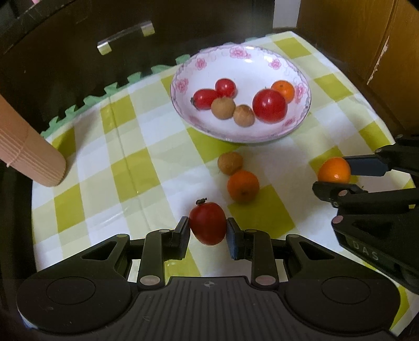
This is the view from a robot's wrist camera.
**Question:** Does the red tomato at (208,223) fall at a range of less than 8.6 centimetres from the camera? Answer yes or no.
**Answer:** No.

**Question:** Report the depth value at the checked tablecloth at (130,168). Measure in centimeters. Digits only.
**Answer:** 23.6

**Question:** Which is farther away in this picture, pixel (237,284) or pixel (118,185)?
**Answer:** pixel (118,185)

